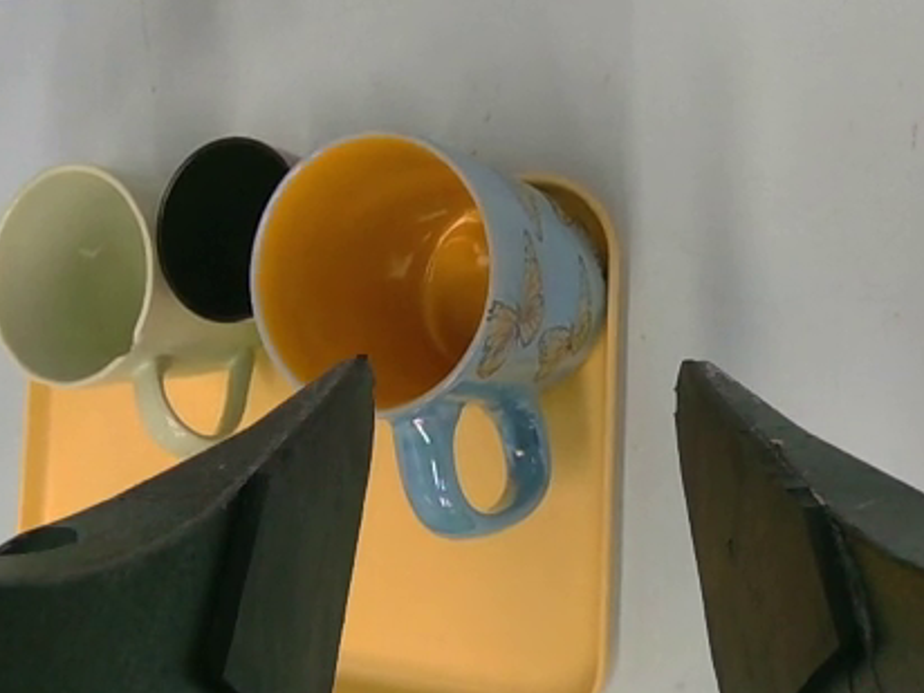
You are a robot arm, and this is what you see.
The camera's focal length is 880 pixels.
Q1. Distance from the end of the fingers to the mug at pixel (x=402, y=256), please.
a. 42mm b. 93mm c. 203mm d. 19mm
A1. c

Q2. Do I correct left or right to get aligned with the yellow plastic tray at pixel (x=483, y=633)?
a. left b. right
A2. a

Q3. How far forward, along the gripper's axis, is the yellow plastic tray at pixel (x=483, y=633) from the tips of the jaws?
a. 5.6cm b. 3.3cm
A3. b

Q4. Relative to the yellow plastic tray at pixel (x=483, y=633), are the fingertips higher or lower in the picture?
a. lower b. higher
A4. b

